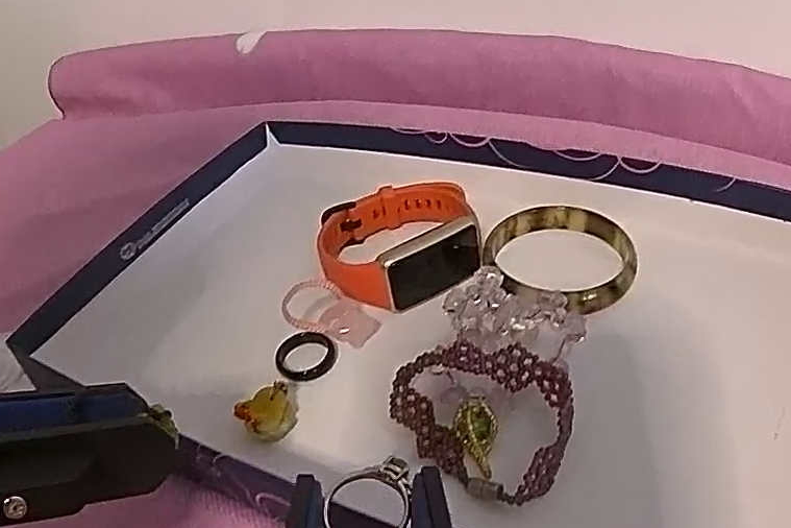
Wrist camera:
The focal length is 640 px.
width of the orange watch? approx. 62 mm
